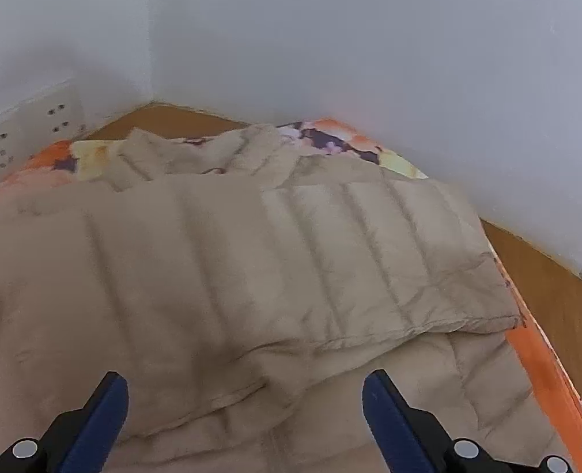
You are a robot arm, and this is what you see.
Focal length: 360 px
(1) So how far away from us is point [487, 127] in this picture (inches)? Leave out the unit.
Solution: 14.5
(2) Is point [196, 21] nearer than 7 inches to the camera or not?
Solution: no
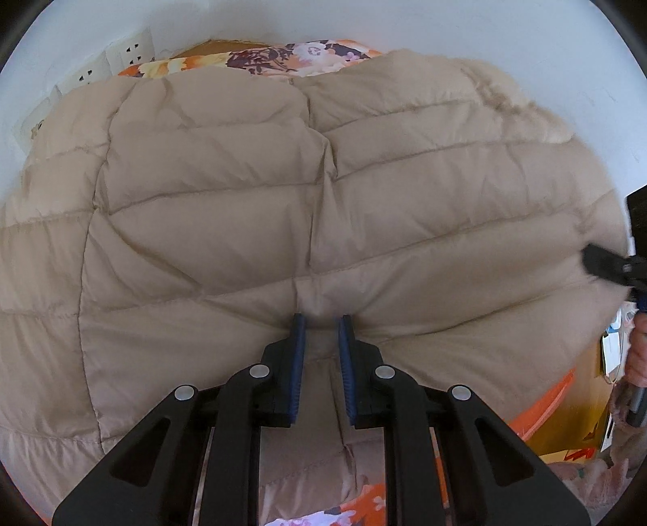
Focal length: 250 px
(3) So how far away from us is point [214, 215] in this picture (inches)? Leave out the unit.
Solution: 4.9
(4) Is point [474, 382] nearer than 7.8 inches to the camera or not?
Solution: yes
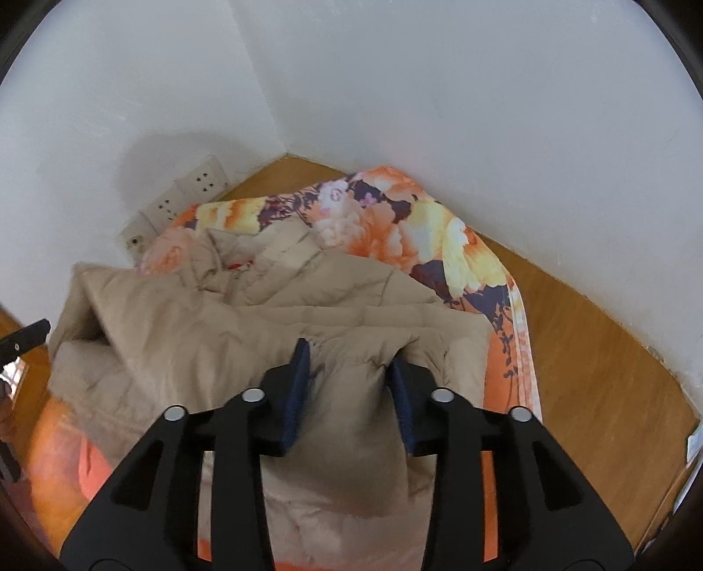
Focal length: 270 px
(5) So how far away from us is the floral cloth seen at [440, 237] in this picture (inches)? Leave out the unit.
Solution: 9.4
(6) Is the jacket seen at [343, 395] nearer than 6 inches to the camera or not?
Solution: yes
